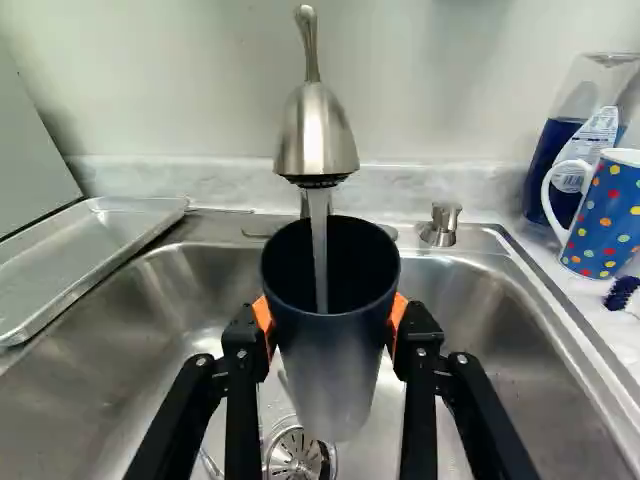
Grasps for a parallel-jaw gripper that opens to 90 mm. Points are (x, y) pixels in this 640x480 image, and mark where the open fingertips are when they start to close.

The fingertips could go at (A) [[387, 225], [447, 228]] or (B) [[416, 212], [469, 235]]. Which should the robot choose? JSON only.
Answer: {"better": "B", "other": "finger_hits_object"}

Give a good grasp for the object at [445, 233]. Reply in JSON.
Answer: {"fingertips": [[421, 221], [467, 222]]}

